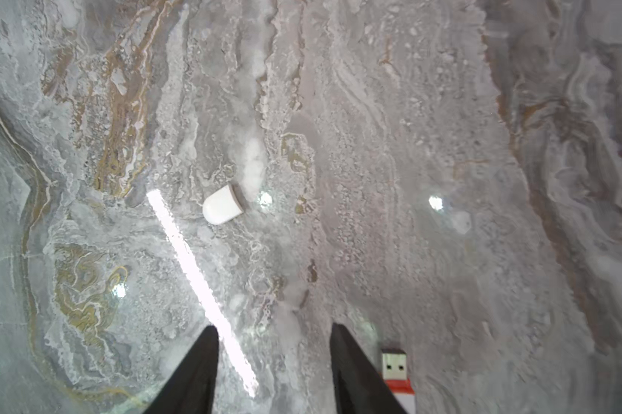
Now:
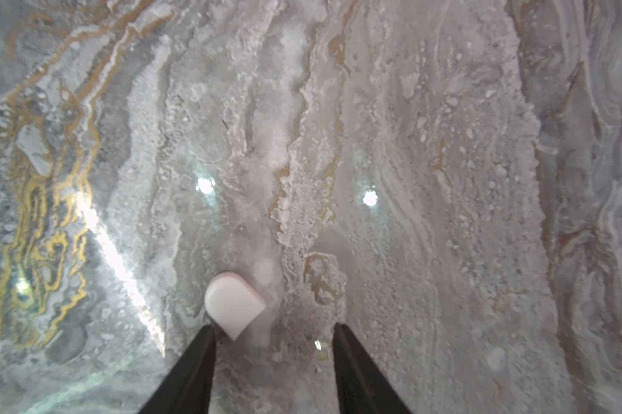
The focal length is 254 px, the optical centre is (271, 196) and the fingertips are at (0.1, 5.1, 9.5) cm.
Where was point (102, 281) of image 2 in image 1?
[153, 156]
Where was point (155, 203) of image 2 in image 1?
[183, 106]
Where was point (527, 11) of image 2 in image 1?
out of view
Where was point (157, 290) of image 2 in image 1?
[185, 161]
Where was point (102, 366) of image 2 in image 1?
[154, 210]
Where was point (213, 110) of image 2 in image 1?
[215, 44]
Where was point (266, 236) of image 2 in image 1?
[253, 123]
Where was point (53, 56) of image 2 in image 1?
[127, 28]
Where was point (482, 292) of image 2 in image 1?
[439, 161]
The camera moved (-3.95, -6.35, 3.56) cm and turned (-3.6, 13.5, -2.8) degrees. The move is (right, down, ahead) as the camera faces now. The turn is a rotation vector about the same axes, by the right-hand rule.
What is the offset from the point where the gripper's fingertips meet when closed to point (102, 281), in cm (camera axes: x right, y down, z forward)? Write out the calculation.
Match in image 1: (153, 156)
Lens distortion: small
With the camera's turn undone = (153, 156) rotated by (3.6, -13.5, 2.8) degrees = (70, 123)
Parallax in y = 123 - 281 = -158 px
Pixels from centre = 123 - 196 = -73 px
Depth = (focal length · move down - pixels from centre · move ahead) / parallax = (254 · (-6.35) - (-73) · 3.56) / (-158) = (-1612.9 - (-259.88)) / (-158) = -1353.02 / (-158) = 8.6 cm
Right of the camera ≈ -5.7 cm
Down from the camera ≈ 2.7 cm
Offset = (right, down, depth) - fingertips = (-5.7, 2.7, 8.6) - (0.1, 5.1, 9.5) = (-5.8, -2.4, -0.9) cm
Would the fingertips close on that exact spot? no
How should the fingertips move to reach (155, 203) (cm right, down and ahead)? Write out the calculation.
Match in image 1: (183, 106)
Lens distortion: small
With the camera's turn undone = (183, 106) rotated by (3.6, -13.5, 2.8) degrees = (111, 69)
Parallax in y = 69 - 203 = -134 px
Pixels from centre = 69 - 196 = -127 px
Depth = (focal length · move down - pixels from centre · move ahead) / parallax = (254 · (-6.35) - (-127) · 3.56) / (-134) = (-1612.9 - (-452.12)) / (-134) = -1160.78 / (-134) = 8.7 cm
Right of the camera = (x - centre x) · depth / focal length = (155 - 271) · 8.7 / 254 = -4.0 cm
Down from the camera = (y - centre y) · depth / focal length = (203 - 196) · 8.7 / 254 = 0.2 cm
Offset = (right, down, depth) - fingertips = (-4.0, 0.2, 8.7) - (0.1, 5.1, 9.5) = (-4.1, -4.9, -0.8) cm
Would the fingertips close on that exact spot? no
